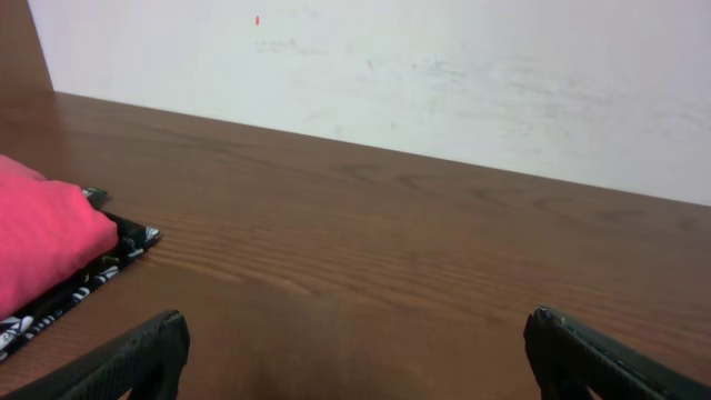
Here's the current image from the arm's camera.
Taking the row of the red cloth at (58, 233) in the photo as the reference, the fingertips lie below it.
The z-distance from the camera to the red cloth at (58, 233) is 9.6 inches.
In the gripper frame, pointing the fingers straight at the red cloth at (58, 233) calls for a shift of 8.0 inches left and 2.2 inches down.
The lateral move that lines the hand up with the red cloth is 8.0 inches left.
